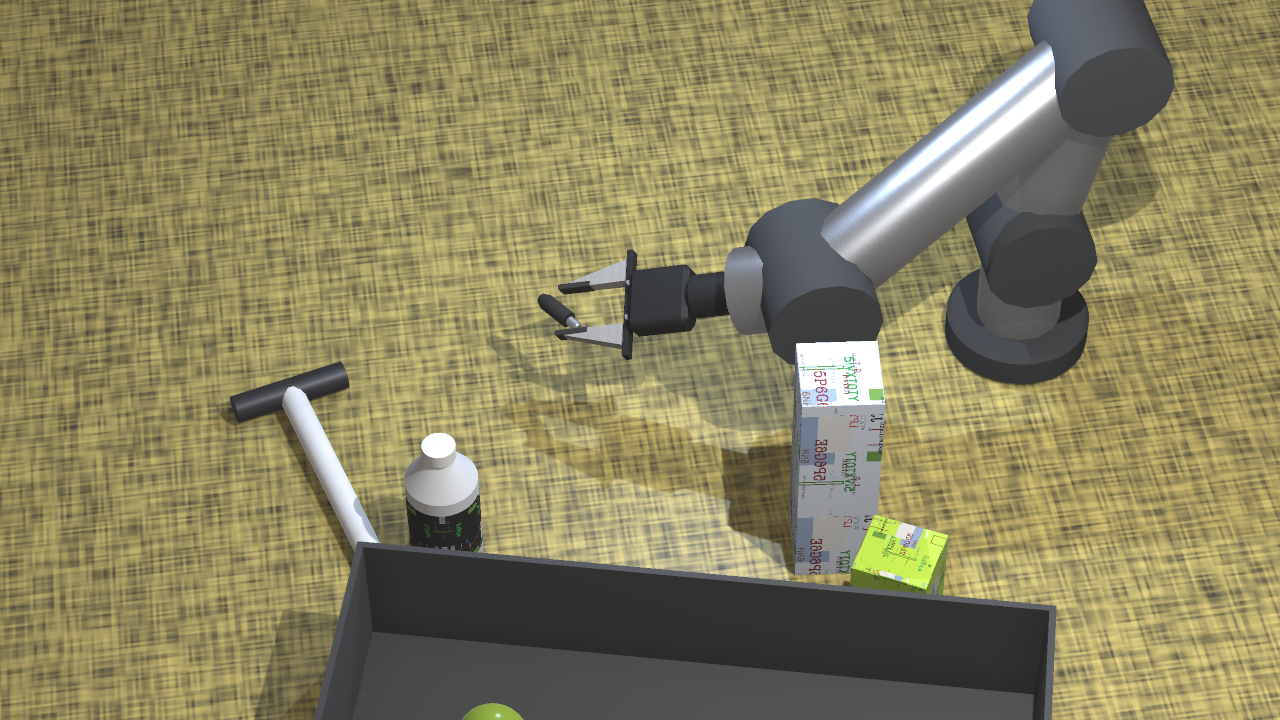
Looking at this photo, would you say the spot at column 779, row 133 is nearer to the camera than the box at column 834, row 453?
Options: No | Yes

No

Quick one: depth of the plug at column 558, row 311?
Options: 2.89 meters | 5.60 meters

2.89 meters

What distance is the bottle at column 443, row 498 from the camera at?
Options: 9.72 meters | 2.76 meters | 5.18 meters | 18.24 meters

2.76 meters

